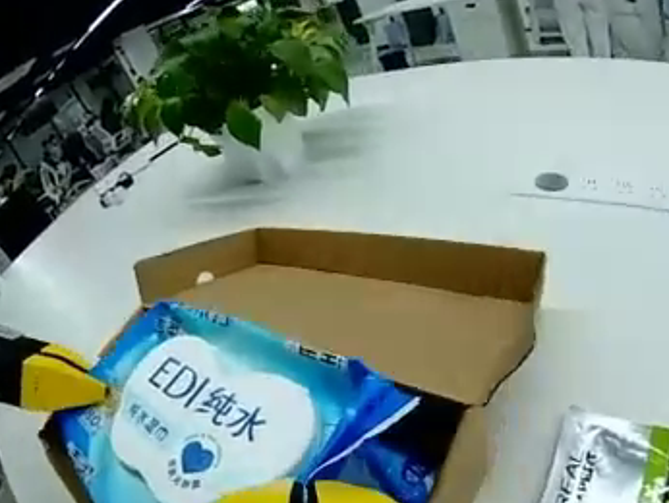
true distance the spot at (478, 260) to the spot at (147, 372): 0.242 m
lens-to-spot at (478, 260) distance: 0.301 m
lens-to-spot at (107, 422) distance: 0.165 m
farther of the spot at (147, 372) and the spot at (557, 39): the spot at (557, 39)
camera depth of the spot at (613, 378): 0.221 m
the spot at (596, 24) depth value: 1.824 m
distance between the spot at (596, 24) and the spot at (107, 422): 2.831 m
